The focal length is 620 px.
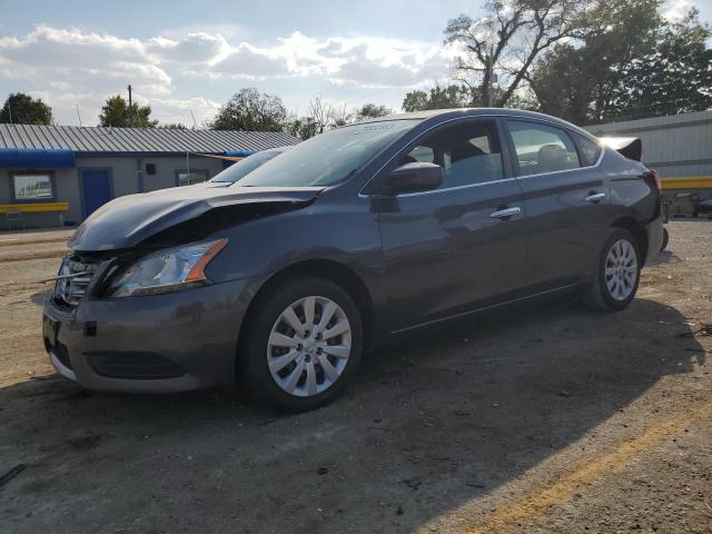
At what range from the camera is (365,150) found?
4.04 metres

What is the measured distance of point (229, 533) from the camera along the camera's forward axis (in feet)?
7.69

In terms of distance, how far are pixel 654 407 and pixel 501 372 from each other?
96cm

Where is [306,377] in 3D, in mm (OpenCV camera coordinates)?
(-278, 622, 3457)

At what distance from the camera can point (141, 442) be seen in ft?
10.5

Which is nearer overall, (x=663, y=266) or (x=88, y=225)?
(x=88, y=225)

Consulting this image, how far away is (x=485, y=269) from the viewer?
4242mm

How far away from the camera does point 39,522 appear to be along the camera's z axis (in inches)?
97.4

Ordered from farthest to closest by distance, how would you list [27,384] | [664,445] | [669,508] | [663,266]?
[663,266]
[27,384]
[664,445]
[669,508]

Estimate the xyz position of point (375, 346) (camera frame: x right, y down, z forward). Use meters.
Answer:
(0.12, 0.50, 3.85)

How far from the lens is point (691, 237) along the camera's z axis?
11.4m

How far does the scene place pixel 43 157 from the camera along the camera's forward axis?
2400 centimetres

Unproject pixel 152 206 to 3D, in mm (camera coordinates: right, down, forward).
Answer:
(-1164, -348, 3527)

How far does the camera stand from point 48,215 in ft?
82.2

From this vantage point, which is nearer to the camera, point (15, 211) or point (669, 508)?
point (669, 508)

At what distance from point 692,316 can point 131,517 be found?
4.70 m

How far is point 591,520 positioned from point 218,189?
292cm

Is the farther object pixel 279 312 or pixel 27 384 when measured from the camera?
pixel 27 384

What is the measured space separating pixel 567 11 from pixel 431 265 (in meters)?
40.0

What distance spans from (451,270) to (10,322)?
14.9ft

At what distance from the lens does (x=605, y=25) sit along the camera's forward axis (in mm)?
39719

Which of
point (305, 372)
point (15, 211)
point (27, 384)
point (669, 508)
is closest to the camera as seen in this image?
point (669, 508)

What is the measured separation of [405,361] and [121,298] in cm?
205
